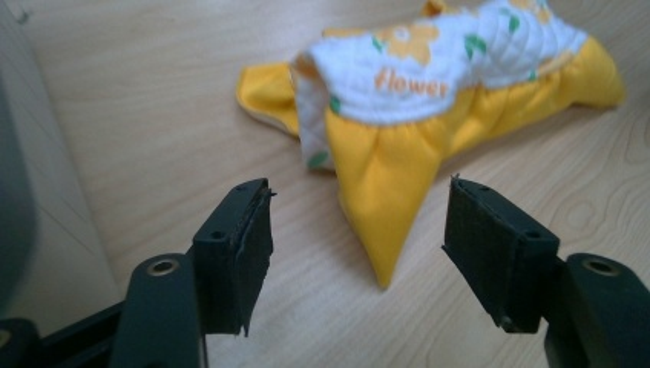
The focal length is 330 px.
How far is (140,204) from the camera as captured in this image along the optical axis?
165 millimetres

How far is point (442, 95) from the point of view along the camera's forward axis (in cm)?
14.0

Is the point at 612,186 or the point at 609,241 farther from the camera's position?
the point at 612,186

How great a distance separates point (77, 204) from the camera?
0.462ft

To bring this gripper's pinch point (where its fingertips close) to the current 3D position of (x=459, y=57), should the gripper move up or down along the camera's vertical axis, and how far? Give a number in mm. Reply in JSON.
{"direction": "up", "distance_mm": 62}

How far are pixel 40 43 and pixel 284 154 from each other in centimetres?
18.6

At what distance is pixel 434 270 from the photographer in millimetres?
162

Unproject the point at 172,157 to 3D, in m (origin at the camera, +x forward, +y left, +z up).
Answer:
(0.183, 0.083, 0.014)

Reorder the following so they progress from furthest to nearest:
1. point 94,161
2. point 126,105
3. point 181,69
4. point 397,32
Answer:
point 181,69
point 126,105
point 94,161
point 397,32

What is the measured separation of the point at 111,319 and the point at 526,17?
0.685ft

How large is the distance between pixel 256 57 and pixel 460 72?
146 mm

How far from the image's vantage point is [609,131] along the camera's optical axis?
9.01 inches

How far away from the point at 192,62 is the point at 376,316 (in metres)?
0.198

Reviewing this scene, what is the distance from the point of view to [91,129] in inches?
7.37

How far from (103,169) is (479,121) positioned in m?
0.202

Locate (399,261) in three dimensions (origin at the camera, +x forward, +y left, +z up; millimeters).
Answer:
(163, -37, -38)

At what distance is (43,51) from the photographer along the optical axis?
0.712ft

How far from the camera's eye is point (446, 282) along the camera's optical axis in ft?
0.520

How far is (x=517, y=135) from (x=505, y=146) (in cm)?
1.5

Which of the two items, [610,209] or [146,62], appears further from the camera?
[146,62]

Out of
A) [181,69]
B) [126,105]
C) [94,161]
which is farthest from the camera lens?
[181,69]

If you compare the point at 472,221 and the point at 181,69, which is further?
the point at 181,69

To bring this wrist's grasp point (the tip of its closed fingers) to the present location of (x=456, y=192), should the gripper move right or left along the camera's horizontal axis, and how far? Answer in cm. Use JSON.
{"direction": "right", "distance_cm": 2.7}

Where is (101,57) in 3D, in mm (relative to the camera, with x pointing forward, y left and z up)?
(219, 148, 84)

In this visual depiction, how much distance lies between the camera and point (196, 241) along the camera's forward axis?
0.228 ft

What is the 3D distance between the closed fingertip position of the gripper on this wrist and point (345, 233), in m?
0.059

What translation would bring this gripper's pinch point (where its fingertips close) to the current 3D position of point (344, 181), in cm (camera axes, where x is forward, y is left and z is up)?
(2.6, 0.2, 0.7)
